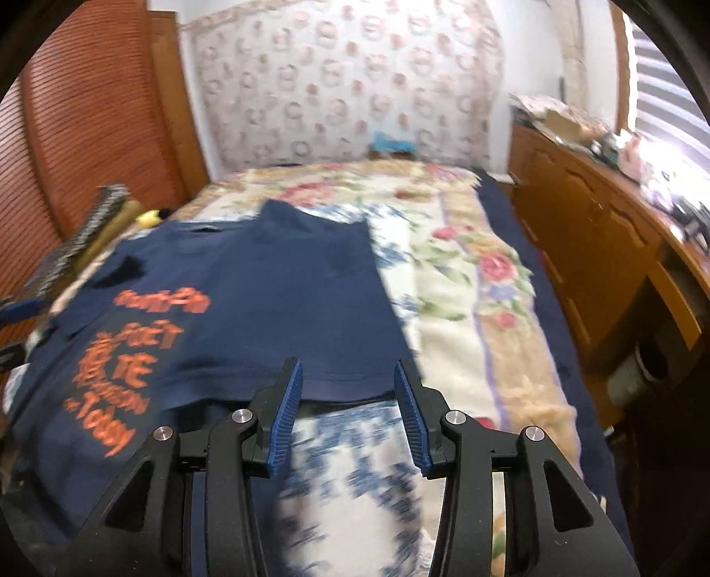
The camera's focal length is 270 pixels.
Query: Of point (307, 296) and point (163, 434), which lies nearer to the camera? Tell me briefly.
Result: Looks like point (163, 434).
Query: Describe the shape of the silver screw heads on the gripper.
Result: The silver screw heads are round.
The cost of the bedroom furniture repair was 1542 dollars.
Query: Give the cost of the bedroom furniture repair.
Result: 1542 dollars
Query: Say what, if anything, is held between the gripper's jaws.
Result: The gripper's jaws are open and not holding anything.
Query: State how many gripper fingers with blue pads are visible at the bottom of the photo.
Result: Two fingers
